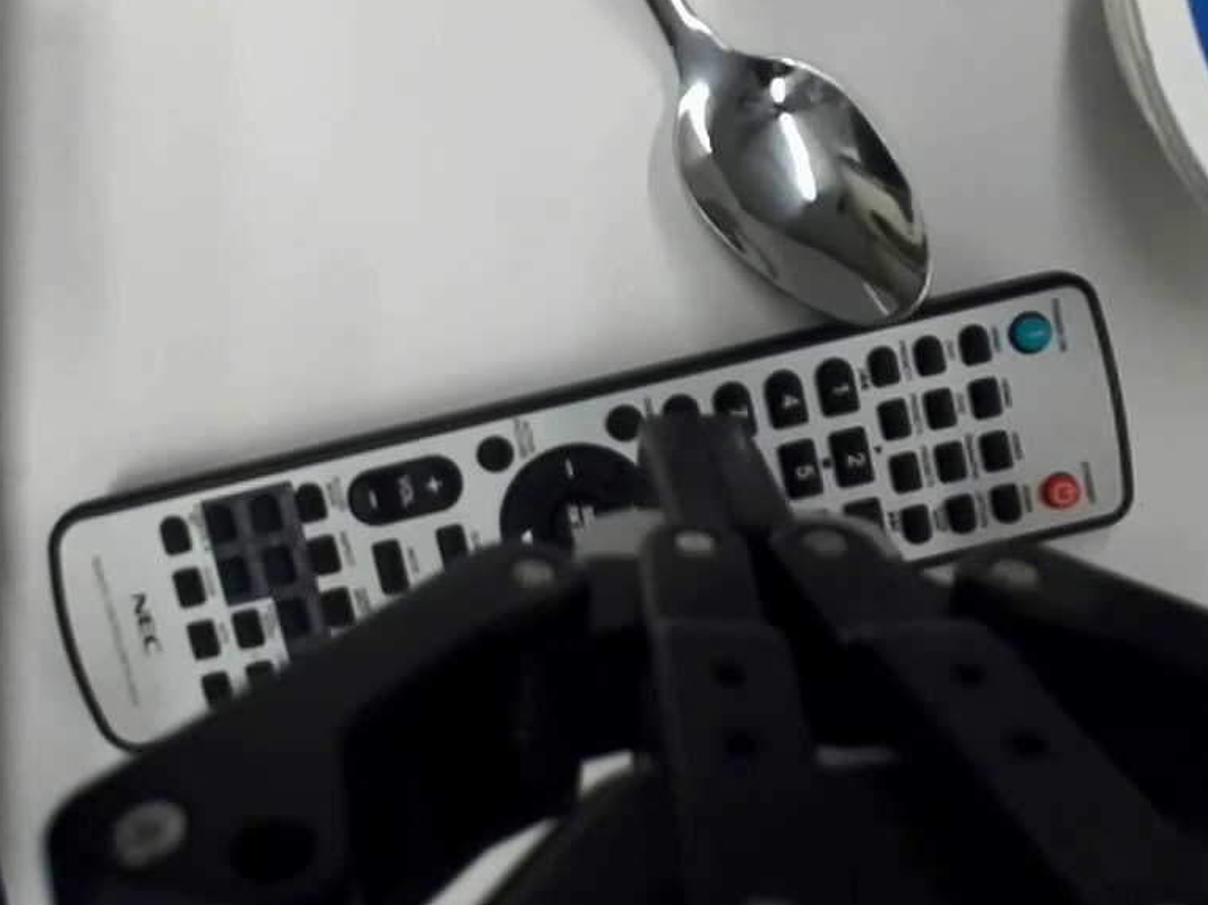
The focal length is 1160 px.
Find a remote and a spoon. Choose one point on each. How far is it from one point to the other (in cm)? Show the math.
Remote: at (488, 489), depth ≈ 22.2 cm
Spoon: at (803, 188), depth ≈ 21.1 cm
Offset in the image plane ≈ 8.0 cm
Depth offset = 22.2 − 21.1 = 1.1 cm
Total distance = √(offset in the image plane² + depth offset²) = √(8.0² + 1.1²) = 8.1 cm
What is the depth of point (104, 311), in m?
0.238
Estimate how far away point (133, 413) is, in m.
0.241
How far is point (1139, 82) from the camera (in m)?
0.183
